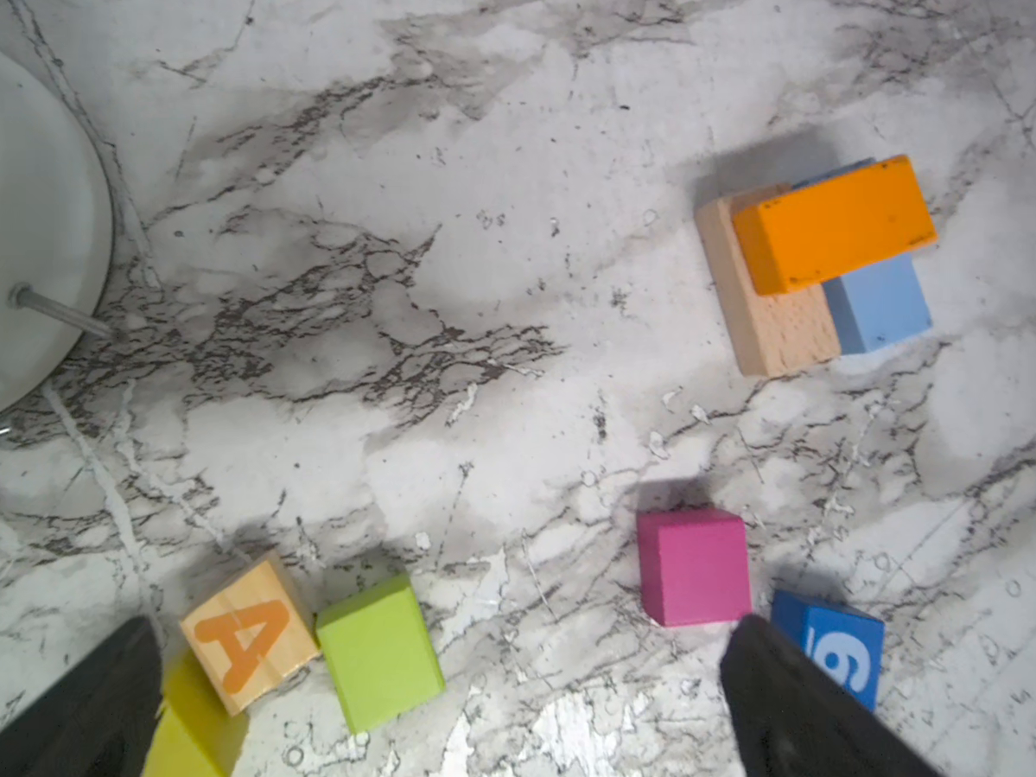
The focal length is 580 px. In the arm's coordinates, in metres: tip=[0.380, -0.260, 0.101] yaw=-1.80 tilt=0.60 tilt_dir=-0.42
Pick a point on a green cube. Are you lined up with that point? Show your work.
Green cube: at (370, 629)
Spot straight below the gripper: (392, 528)
Gap right in the picture ~ -0.008 m
Gap up in the picture ~ -0.024 m
Picture right, in the arm's axes = (cos(yaw), sin(yaw)) = (cos(-1.80), sin(-1.80)) = (-0.227, -0.974)
Picture up, in the arm's axes = (-sin(yaw), cos(yaw)) = (0.974, -0.227)
Move = gap right * picture right + gap up * picture up = -0.008 * (-0.227, -0.974) + (-0.024) * (0.974, -0.227) = (-0.022, 0.013) m
New position = tip + move = (0.380, -0.260) + (-0.022, 0.013) = (0.358, -0.247) m
Distance to move = sqrt((-0.022)**2 + 0.013**2) = 0.026 m
Lined up (within 0.02 m)? 0.026 >= 0.02, so no
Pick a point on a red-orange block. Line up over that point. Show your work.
Red-orange block: at (854, 219)
Spot straight below the gripper: (392, 528)
Gap right in the picture ~ 0.144 m
Gap up in the picture ~ 0.092 m
Picture right, in the arm's axes = (cos(yaw), sin(yaw)) = (cos(-1.80), sin(-1.80)) = (-0.227, -0.974)
Picture up, in the arm's axes = (-sin(yaw), cos(yaw)) = (0.974, -0.227)
Move = gap right * picture right + gap up * picture up = 0.144 * (-0.227, -0.974) + 0.092 * (0.974, -0.227) = (0.057, -0.161) m
New position = tip + move = (0.380, -0.260) + (0.057, -0.161) = (0.437, -0.421) m
Distance to move = sqrt(0.057**2 + (-0.161)**2) = 0.171 m
Lined up before the move (within 0.02 m)? 0.171 >= 0.02, so no
